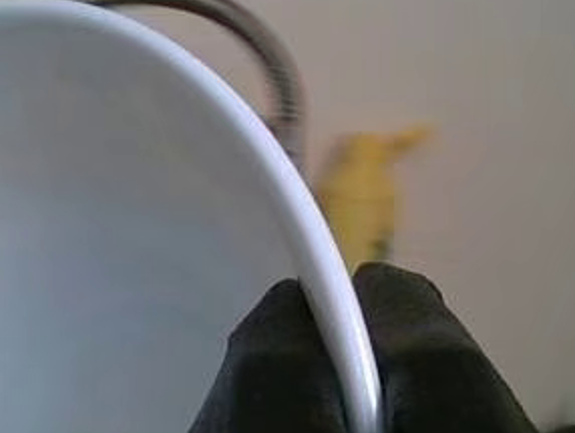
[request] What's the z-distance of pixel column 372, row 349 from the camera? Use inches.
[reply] about 2.8 in
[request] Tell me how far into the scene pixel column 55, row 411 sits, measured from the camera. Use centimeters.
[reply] about 14.1 cm
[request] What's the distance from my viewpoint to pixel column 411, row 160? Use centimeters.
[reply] about 54.2 cm
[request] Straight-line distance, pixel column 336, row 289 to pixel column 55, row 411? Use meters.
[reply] about 0.087 m
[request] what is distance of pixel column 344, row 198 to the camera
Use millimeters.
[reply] about 512 mm
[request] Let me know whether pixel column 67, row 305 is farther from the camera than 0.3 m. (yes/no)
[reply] no
